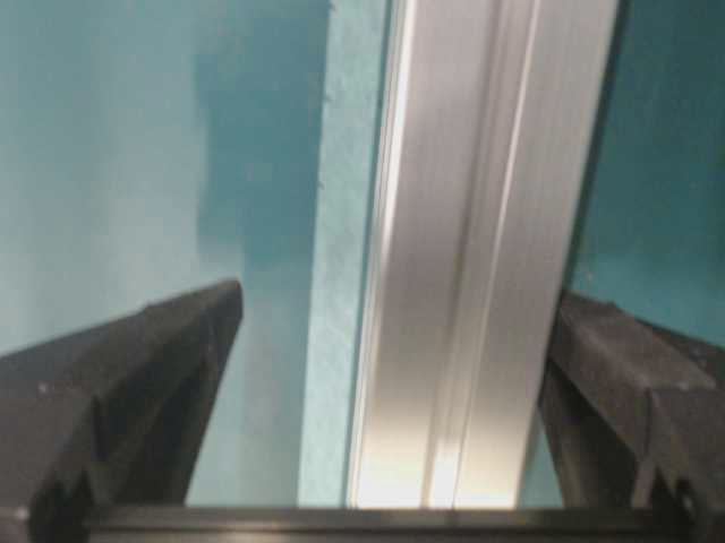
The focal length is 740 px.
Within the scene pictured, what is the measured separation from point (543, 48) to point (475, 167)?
23 millimetres

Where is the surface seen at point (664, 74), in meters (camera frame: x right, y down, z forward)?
(0.068, -0.046, 0.163)

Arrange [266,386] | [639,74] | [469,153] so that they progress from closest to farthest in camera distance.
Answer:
[469,153] < [639,74] < [266,386]

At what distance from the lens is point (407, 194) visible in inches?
4.08

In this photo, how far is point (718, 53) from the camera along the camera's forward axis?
16.2 centimetres

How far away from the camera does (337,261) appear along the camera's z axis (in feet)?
0.589

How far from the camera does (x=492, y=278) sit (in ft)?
0.356

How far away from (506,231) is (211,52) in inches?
3.46

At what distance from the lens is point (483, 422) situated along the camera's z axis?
0.385 ft

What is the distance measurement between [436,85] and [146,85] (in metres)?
0.088

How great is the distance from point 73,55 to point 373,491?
0.370 feet

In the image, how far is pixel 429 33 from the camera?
11.0cm

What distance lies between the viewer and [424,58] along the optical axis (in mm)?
104

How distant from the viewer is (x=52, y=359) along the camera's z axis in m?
0.101

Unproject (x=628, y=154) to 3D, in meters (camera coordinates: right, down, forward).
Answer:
(0.062, -0.030, 0.170)

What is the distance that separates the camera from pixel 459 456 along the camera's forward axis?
0.393 ft

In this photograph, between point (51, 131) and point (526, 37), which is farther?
point (51, 131)

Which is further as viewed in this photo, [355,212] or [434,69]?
[355,212]

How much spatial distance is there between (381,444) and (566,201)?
0.188 ft

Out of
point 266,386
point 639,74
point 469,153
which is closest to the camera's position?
point 469,153

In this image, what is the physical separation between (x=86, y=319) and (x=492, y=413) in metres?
0.113

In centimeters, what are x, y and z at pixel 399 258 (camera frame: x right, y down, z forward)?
(0.6, -0.3, 10.7)
